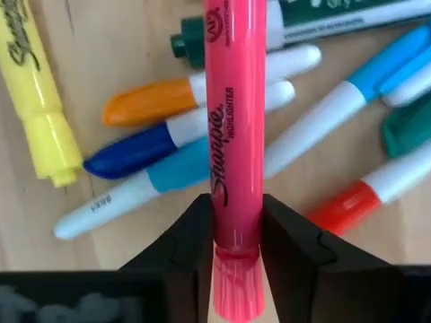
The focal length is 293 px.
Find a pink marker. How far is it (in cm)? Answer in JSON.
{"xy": [236, 135], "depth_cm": 8.6}
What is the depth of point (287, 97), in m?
0.111
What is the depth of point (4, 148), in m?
0.130
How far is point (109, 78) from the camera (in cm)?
12.4
